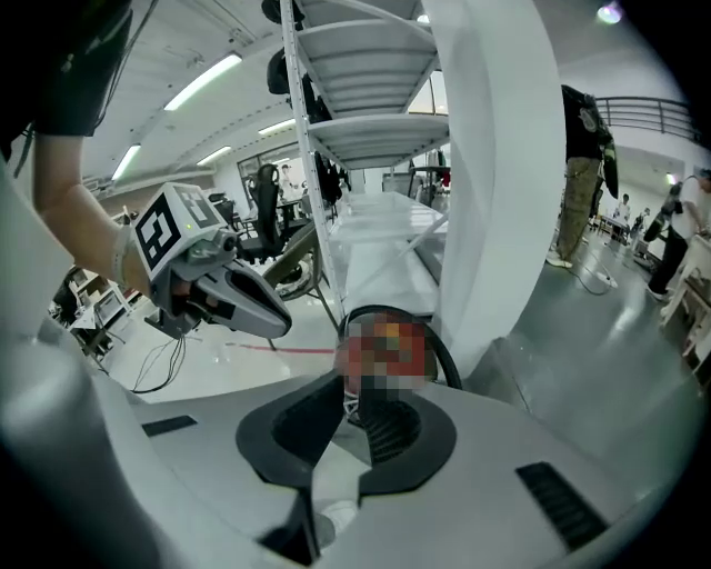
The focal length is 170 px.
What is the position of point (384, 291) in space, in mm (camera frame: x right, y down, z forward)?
(184, 43, 977)

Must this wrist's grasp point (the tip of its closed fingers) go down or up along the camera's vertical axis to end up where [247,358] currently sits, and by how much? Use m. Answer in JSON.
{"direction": "down", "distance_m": 0.393}

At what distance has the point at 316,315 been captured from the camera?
3.752ft

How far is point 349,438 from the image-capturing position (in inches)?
20.33

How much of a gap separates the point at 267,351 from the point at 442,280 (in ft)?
3.28

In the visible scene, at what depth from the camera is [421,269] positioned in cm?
114.0

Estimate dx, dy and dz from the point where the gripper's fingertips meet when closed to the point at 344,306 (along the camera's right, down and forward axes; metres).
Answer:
(-0.033, 0.048, 0.666)

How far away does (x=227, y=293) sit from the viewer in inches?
5.54

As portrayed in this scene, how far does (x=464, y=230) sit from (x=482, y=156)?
0.19 m

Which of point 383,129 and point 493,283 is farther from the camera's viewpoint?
point 383,129

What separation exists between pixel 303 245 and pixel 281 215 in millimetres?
1311

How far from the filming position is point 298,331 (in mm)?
1023

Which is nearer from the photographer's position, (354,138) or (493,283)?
(493,283)

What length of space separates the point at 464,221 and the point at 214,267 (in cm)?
53.0

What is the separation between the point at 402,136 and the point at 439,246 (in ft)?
2.67

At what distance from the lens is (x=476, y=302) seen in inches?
16.22

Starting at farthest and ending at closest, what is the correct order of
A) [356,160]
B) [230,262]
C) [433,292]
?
[356,160] → [433,292] → [230,262]

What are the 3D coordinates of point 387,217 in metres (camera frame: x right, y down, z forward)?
(0.174, -0.349, 0.830)

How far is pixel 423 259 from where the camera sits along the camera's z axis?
1.22m

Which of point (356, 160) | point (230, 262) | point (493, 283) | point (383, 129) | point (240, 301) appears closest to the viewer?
point (240, 301)

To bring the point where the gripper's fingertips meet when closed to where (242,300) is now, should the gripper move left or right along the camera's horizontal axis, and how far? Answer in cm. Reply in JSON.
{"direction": "left", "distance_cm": 10.4}

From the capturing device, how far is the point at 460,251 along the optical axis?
0.44 m

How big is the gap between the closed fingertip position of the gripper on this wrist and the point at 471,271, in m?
0.43

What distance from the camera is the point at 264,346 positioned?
0.94 metres

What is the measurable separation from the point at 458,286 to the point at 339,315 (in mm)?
502

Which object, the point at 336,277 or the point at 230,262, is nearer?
the point at 230,262

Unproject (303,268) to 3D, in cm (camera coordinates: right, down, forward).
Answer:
(-26.0, -8.4, 85.9)
